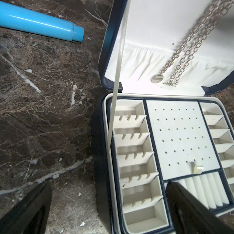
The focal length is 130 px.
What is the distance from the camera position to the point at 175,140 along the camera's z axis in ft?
0.61

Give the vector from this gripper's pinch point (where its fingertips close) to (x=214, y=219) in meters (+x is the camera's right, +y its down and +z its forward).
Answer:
(0.050, -0.005, -0.033)

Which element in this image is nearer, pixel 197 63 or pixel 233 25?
pixel 233 25

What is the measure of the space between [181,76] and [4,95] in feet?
0.89

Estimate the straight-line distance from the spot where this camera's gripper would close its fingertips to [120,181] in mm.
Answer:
47

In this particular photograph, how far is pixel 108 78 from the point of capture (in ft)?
0.59

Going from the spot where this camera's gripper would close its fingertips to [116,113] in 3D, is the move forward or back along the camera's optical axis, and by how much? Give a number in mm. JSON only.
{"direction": "forward", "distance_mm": 74}

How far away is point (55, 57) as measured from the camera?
23.5cm

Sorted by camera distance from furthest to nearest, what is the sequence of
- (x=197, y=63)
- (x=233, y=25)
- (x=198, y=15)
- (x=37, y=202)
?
(x=197, y=63) → (x=233, y=25) → (x=198, y=15) → (x=37, y=202)

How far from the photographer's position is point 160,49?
164 millimetres

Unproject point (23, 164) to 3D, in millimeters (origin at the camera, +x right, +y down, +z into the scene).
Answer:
(-127, 60, 170)

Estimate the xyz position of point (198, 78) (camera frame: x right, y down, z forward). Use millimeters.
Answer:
(136, -60, 228)

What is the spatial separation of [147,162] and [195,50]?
0.15 m

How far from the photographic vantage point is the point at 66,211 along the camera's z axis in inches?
6.82

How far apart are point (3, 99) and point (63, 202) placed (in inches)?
6.46

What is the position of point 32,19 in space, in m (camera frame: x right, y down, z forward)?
(-0.144, -0.155, 0.209)

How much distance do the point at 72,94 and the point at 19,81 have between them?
84 mm

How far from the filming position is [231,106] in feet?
1.29

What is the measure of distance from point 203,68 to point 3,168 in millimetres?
314

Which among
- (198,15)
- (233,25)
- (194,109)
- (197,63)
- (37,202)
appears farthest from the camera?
(194,109)

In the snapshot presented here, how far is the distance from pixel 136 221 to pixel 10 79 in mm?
254

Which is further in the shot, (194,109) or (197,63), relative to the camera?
(194,109)

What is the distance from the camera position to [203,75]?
8.84 inches

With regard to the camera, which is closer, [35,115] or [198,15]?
[198,15]

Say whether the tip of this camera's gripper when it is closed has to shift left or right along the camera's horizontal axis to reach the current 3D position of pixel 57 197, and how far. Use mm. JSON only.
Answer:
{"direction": "left", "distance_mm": 74}

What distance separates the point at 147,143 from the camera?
0.17 m

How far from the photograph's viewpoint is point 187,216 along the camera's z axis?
0.248ft
